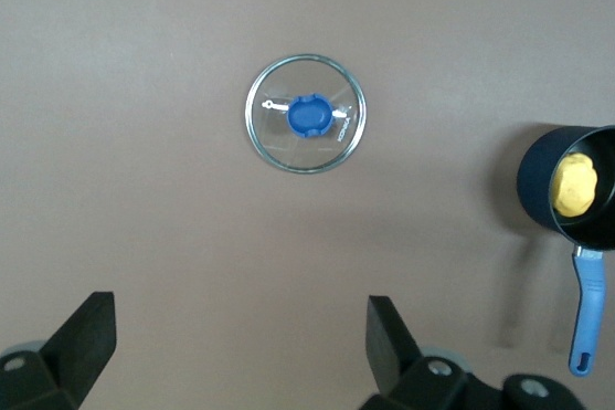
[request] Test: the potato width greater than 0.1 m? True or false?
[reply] False.
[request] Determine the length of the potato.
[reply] 0.094 m.
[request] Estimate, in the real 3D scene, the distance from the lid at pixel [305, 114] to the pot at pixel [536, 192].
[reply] 0.341 m.
